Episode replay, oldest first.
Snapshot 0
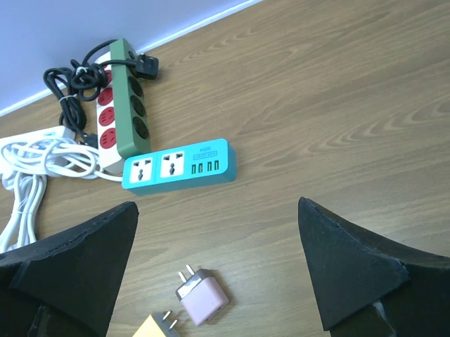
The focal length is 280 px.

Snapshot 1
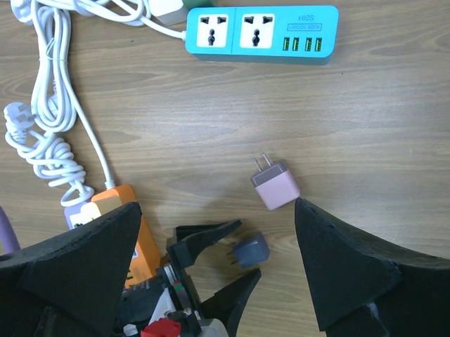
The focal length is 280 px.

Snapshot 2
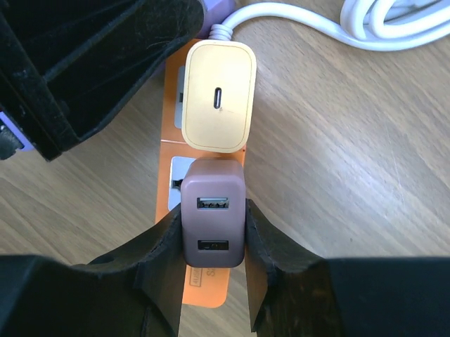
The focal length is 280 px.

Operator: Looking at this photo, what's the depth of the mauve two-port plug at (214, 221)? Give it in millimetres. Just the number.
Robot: 117
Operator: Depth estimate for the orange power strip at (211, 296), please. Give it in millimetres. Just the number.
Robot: 164
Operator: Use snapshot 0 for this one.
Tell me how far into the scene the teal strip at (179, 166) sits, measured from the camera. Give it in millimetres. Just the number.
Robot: 363
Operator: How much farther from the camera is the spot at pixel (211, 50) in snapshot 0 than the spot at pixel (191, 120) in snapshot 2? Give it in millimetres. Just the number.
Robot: 356
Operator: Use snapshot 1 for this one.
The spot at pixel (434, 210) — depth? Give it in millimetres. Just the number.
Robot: 288
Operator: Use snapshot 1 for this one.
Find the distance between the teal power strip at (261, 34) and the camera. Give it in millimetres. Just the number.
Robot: 286
